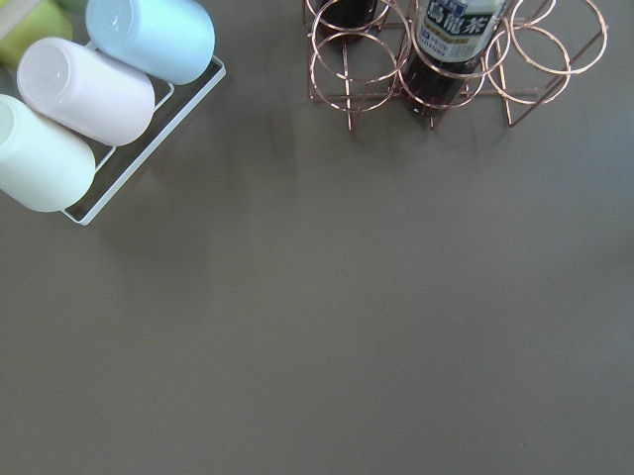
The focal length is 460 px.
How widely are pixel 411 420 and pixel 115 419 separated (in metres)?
0.29

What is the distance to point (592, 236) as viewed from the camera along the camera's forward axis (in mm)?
492

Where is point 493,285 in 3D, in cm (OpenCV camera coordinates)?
(18.4, 4.7, 48.0)

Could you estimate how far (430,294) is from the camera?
47.6 centimetres

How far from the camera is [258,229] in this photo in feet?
1.58

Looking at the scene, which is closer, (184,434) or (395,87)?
(184,434)

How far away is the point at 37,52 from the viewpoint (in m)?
0.33

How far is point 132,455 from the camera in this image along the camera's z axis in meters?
0.44

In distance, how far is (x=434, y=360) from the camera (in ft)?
1.53

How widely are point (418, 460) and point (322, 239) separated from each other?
237mm

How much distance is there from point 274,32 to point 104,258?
30.9cm

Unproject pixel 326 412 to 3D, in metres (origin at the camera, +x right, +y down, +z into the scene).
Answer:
(0.009, 0.170, 0.454)

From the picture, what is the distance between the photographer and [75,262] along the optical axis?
47.0 cm

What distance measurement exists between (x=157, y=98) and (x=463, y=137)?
33.5cm

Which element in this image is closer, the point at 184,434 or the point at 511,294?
the point at 184,434

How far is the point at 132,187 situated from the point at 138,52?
16.1 centimetres

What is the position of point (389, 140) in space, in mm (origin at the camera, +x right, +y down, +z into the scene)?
(79, -109, 503)

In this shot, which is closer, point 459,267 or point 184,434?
point 184,434

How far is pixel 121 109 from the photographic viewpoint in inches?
14.90

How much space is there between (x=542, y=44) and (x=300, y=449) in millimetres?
517

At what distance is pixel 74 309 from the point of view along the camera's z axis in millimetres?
462
